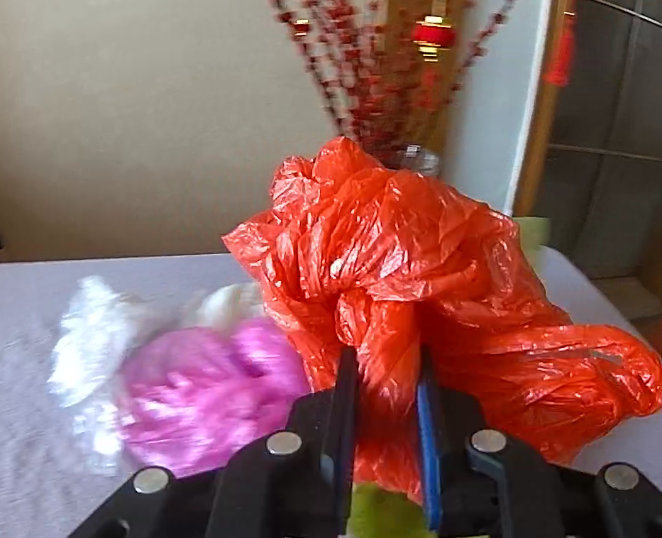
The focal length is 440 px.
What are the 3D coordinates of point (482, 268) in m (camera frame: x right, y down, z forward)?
(0.044, 0.000, 0.121)

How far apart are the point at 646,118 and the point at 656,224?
51.1 centimetres

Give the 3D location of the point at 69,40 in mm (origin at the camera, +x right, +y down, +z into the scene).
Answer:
(-560, -458, 694)

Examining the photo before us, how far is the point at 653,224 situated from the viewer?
1.477 m

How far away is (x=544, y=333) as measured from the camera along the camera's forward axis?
11.5cm

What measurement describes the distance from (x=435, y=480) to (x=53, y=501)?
23.7 centimetres

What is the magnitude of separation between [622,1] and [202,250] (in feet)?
4.782

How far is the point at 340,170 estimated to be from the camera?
136mm

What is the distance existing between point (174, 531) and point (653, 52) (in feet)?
5.584

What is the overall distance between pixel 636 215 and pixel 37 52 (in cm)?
202.9

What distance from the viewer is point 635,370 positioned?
102 millimetres

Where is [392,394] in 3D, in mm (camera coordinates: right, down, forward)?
(15, 31, 103)

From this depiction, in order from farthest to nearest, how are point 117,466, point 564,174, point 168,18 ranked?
point 564,174
point 168,18
point 117,466

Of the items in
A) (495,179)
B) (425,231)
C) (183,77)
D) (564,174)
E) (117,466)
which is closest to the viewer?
(425,231)

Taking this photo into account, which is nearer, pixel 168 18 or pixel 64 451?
pixel 64 451

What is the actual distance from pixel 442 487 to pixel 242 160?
2.934 feet

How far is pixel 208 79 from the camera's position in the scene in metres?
0.793

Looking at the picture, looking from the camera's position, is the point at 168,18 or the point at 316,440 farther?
the point at 168,18

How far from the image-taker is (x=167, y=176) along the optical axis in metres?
0.892

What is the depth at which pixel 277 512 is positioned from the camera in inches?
2.56

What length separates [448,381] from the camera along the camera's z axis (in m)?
0.116

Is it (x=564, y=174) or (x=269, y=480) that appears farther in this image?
(x=564, y=174)

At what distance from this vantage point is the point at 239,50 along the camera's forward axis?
0.767 metres
